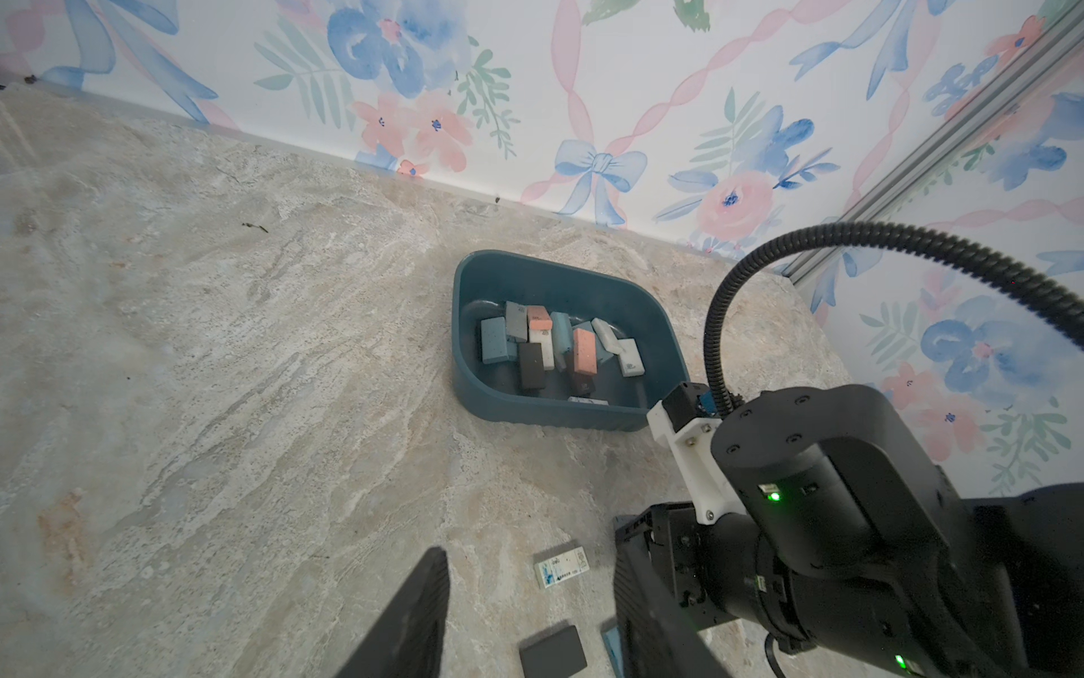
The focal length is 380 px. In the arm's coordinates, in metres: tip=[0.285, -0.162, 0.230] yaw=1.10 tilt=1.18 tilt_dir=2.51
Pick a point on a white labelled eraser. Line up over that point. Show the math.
White labelled eraser: pixel (559, 568)
Where the gripper would land: (417, 630)
Error right in the image: about 0.100 m
Error up in the image: about 0.039 m
Image right, in the arm's axes = (cos(yaw), sin(yaw)) = (cos(1.10), sin(1.10)) = (0.454, 0.891)
Image up, in the arm's axes = (-sin(yaw), cos(yaw)) = (-0.891, 0.454)
Move = error right * image right + error up * image up = 0.100 * (0.454, 0.891) + 0.039 * (-0.891, 0.454) = (0.011, 0.107) m
Goal = tip + move = (0.285, -0.162) + (0.011, 0.107) = (0.296, -0.055) m
Distance to move = sqrt(0.011^2 + 0.107^2) = 0.108 m
Lined up to begin with (within 0.02 m)? 0.108 >= 0.02, so no
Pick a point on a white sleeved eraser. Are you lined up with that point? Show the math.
White sleeved eraser: pixel (630, 354)
Where the gripper would land: (417, 630)
Error right in the image: about 0.199 m
Error up in the image: about 0.255 m
Image right, in the arm's axes = (cos(yaw), sin(yaw)) = (cos(1.10), sin(1.10)) = (0.454, 0.891)
Image up, in the arm's axes = (-sin(yaw), cos(yaw)) = (-0.891, 0.454)
Move = error right * image right + error up * image up = 0.199 * (0.454, 0.891) + 0.255 * (-0.891, 0.454) = (-0.137, 0.293) m
Goal = tip + move = (0.285, -0.162) + (-0.137, 0.293) = (0.148, 0.131) m
Distance to move = sqrt((-0.137)^2 + 0.293^2) = 0.323 m
Lined up (within 0.02 m)? 0.323 >= 0.02, so no
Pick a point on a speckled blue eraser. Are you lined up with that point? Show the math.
Speckled blue eraser: pixel (494, 340)
Where the gripper would land: (417, 630)
Error right in the image: about 0.030 m
Error up in the image: about 0.217 m
Image right, in the arm's axes = (cos(yaw), sin(yaw)) = (cos(1.10), sin(1.10)) = (0.454, 0.891)
Image up, in the arm's axes = (-sin(yaw), cos(yaw)) = (-0.891, 0.454)
Move = error right * image right + error up * image up = 0.030 * (0.454, 0.891) + 0.217 * (-0.891, 0.454) = (-0.180, 0.125) m
Goal = tip + move = (0.285, -0.162) + (-0.180, 0.125) = (0.105, -0.037) m
Distance to move = sqrt((-0.180)^2 + 0.125^2) = 0.219 m
Lined up (within 0.02 m)? 0.219 >= 0.02, so no
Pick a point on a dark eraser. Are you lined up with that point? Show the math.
Dark eraser: pixel (532, 370)
Where the gripper would land: (417, 630)
Error right in the image: about 0.073 m
Error up in the image: about 0.199 m
Image right, in the arm's axes = (cos(yaw), sin(yaw)) = (cos(1.10), sin(1.10)) = (0.454, 0.891)
Image up, in the arm's axes = (-sin(yaw), cos(yaw)) = (-0.891, 0.454)
Move = error right * image right + error up * image up = 0.073 * (0.454, 0.891) + 0.199 * (-0.891, 0.454) = (-0.144, 0.155) m
Goal = tip + move = (0.285, -0.162) + (-0.144, 0.155) = (0.141, -0.007) m
Distance to move = sqrt((-0.144)^2 + 0.155^2) = 0.212 m
Lined up (within 0.02 m)? 0.212 >= 0.02, so no
